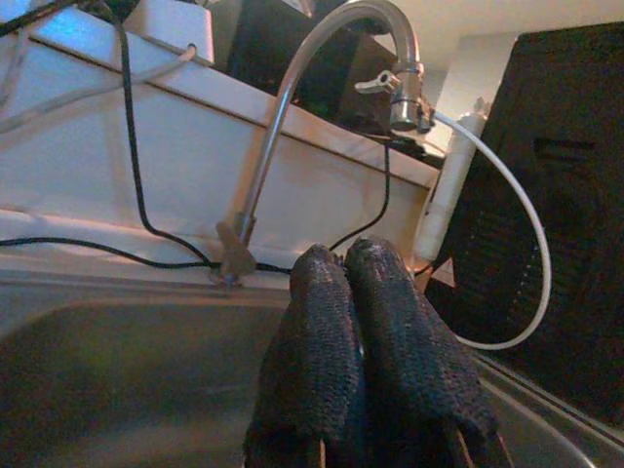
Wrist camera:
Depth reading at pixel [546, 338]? 494 mm
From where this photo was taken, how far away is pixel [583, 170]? 478 mm
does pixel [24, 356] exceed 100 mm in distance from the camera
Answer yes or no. yes
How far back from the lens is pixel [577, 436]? 405 mm
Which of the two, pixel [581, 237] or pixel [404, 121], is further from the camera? pixel [581, 237]
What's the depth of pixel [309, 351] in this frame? 62 mm
